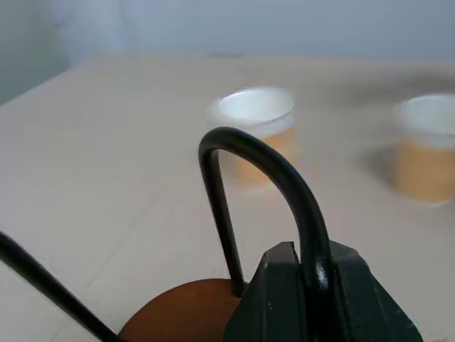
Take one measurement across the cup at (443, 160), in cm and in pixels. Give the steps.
Actual size ~ 10.2 cm
Edges: (442, 204), (446, 94)
Size in the image = sqrt((446 - 442)**2 + (204 - 94)**2) = 110 px
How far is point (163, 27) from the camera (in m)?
0.814
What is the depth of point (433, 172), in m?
0.321
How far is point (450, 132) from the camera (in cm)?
29.5
